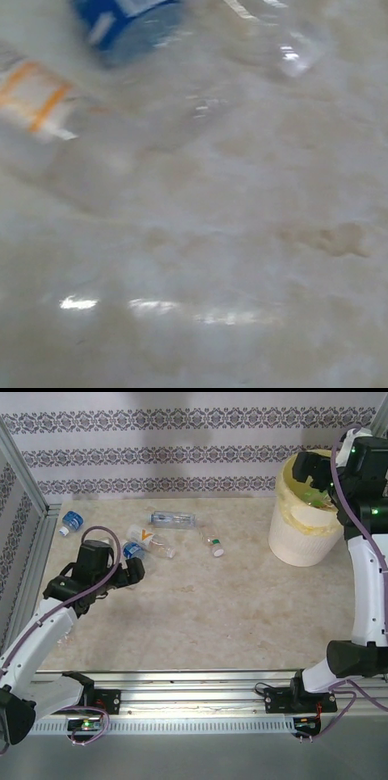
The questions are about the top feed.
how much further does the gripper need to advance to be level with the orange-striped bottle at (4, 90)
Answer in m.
0.154 metres along the approach axis.
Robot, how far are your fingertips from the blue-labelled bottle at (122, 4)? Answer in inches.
approx 8.7 inches
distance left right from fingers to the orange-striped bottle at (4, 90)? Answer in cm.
Roughly 10.9 centimetres left.
